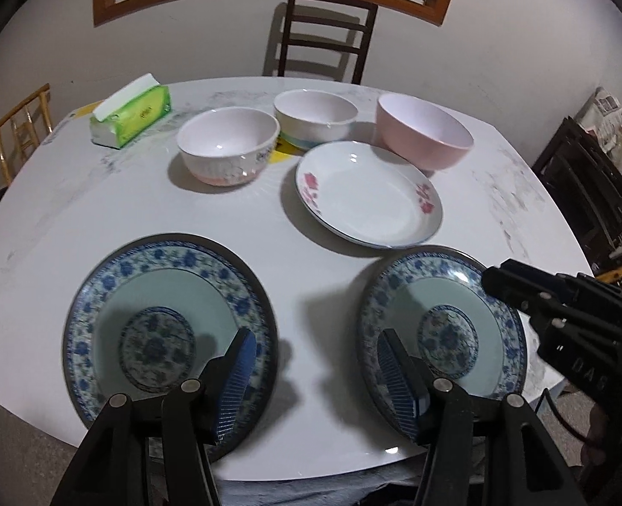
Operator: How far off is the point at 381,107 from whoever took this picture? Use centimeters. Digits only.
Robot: 30
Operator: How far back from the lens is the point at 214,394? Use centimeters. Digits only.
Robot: 7
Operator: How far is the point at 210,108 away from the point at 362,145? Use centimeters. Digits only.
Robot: 29
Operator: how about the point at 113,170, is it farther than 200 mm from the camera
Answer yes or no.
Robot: Yes.
